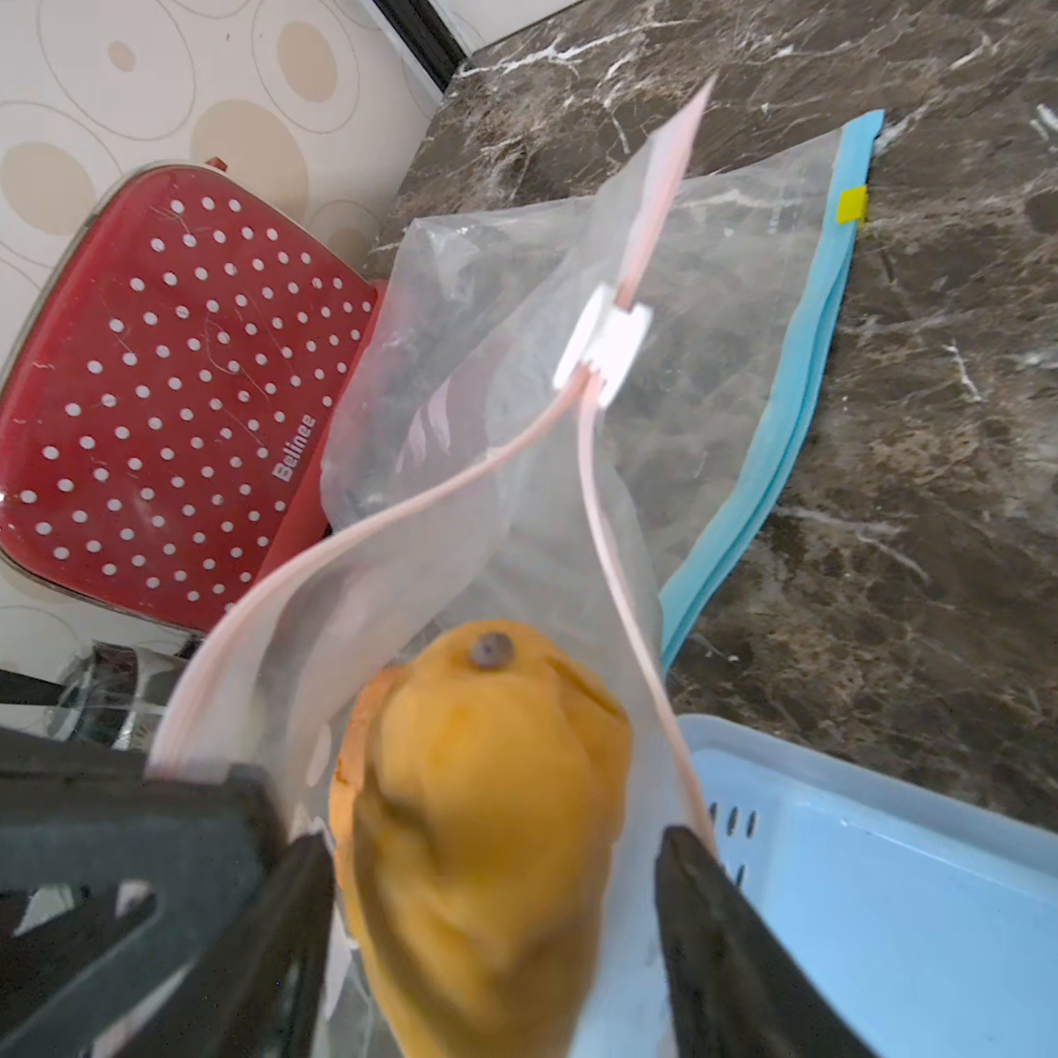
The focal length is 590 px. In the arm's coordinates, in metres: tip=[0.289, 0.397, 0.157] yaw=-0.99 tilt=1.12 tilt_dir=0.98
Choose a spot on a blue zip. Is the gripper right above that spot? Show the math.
Blue zip: at (795, 385)
Going straight down, the gripper lands at: (765, 879)
Gap right in the picture ≈ 0.049 m
Gap up in the picture ≈ 0.159 m
Picture right, in the arm's axes = (cos(yaw), sin(yaw)) = (cos(-0.99), sin(-0.99)) = (0.549, -0.836)
Picture up, in the arm's axes = (-sin(yaw), cos(yaw)) = (0.836, 0.549)
Move = gap right × picture right + gap up × picture up = 0.049 × (0.549, -0.836) + 0.159 × (0.836, 0.549) = (0.160, 0.046) m
New position = tip + move = (0.289, 0.397) + (0.160, 0.046) = (0.449, 0.443) m
Length of the move = √(0.160² + 0.046²) = 0.166 m
Lined up (within 0.02 m)? 0.166 ≥ 0.02, so no
